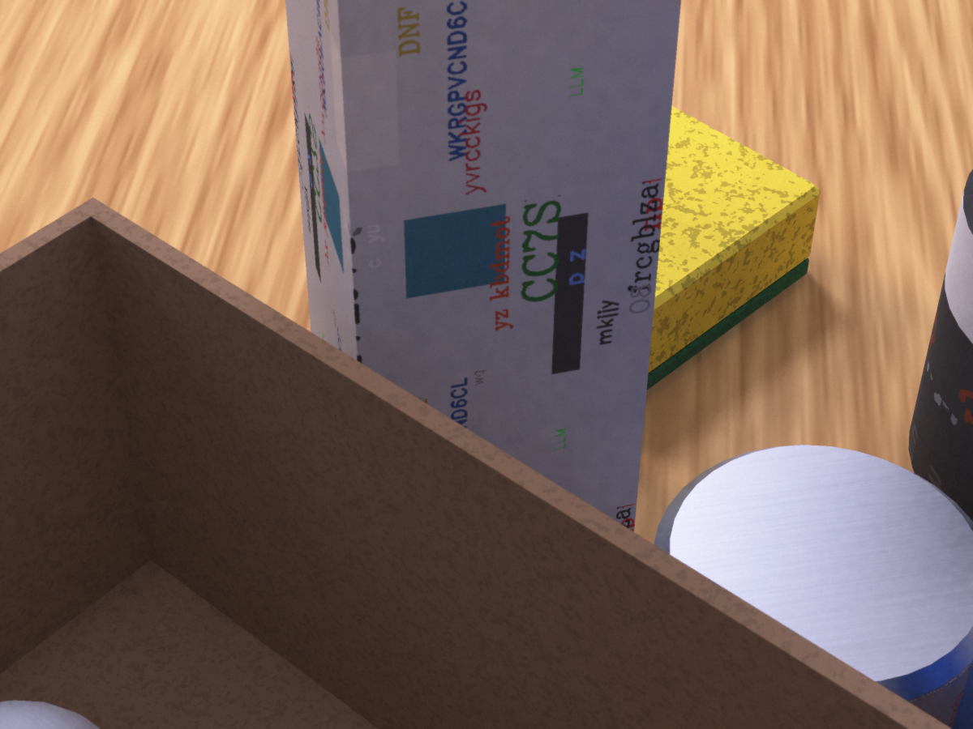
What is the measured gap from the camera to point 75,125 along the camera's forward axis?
0.65 meters

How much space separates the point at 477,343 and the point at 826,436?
162 millimetres

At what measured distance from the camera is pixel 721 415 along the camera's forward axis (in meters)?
0.55

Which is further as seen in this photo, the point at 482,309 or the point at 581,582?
the point at 482,309

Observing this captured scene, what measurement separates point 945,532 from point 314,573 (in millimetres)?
157

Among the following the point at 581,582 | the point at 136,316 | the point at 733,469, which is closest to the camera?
the point at 581,582

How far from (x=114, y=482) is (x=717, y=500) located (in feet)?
0.50

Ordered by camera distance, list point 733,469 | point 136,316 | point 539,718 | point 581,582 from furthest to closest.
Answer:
point 733,469, point 136,316, point 539,718, point 581,582

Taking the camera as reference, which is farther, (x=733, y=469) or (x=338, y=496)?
(x=733, y=469)

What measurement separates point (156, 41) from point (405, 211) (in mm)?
330

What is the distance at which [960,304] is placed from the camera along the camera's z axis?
1.568 feet

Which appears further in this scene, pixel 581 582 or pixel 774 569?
pixel 774 569

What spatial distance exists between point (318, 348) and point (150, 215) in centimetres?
24.0

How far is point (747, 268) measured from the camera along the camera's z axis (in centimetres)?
56.4

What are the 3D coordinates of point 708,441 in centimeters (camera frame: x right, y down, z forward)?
(6.4, 2.2, 54.2)

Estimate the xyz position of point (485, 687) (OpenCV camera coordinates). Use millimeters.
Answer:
(0, 71, 417)

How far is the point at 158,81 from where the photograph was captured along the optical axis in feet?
2.20

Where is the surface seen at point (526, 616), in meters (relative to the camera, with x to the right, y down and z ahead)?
(0.008, 0.052, 0.389)

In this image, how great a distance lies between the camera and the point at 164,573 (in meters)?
0.50

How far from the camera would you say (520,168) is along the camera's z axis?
15.31 inches

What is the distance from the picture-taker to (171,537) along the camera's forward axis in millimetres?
487

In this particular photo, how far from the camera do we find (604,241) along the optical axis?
0.41m

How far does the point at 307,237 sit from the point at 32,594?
4.43 inches
